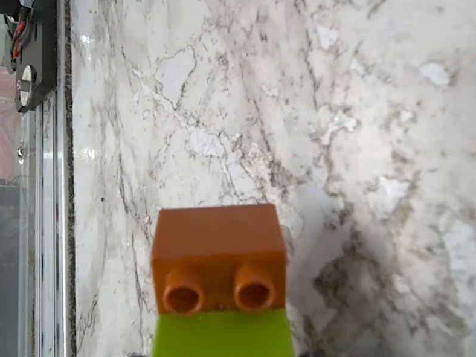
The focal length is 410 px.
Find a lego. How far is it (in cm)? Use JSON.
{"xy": [219, 249], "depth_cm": 9.1}
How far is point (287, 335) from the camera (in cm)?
8.8
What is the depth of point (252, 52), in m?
0.14
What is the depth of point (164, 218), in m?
0.10
